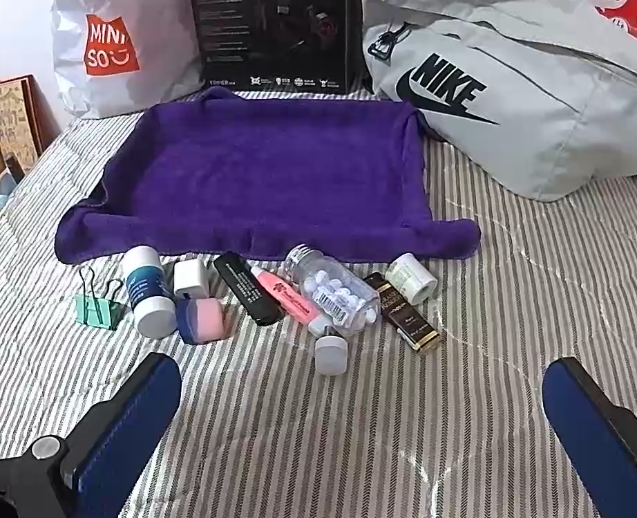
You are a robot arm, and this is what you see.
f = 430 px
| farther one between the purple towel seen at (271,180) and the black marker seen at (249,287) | the purple towel |
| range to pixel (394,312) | 32 centimetres |
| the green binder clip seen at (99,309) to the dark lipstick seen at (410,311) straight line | 26 centimetres |
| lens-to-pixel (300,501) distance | 24 centimetres |
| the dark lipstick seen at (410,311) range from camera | 32 centimetres |
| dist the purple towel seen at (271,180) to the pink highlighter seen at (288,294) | 15 centimetres |
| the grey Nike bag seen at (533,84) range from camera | 33 centimetres |
